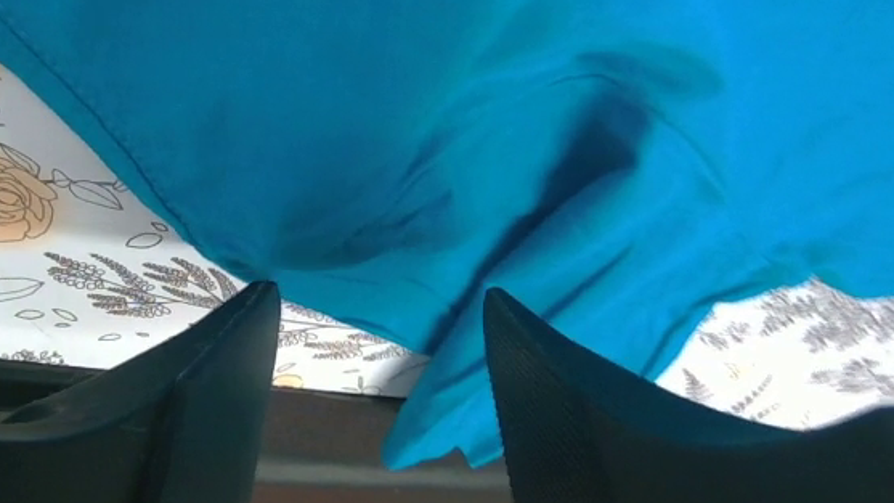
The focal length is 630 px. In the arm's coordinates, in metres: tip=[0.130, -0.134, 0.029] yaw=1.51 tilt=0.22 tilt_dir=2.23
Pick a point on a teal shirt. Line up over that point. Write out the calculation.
Teal shirt: pixel (410, 73)
Spot straight below the gripper: (366, 257)
Error right in the picture ≈ 0.009 m
Error up in the picture ≈ 0.055 m
Picture right, in the arm's axes = (cos(yaw), sin(yaw)) = (cos(1.51), sin(1.51)) = (0.061, 0.998)
Picture up, in the arm's axes = (-sin(yaw), cos(yaw)) = (-0.998, 0.061)
Move = error right × picture right + error up × picture up = 0.009 × (0.061, 0.998) + 0.055 × (-0.998, 0.061) = (-0.054, 0.012) m
Target = tip + move = (0.130, -0.134) + (-0.054, 0.012) = (0.076, -0.122) m
Length of the move = √((-0.054)² + 0.012²) = 0.055 m
Already lined up (within 0.02 m)? 0.055 ≥ 0.02, so no
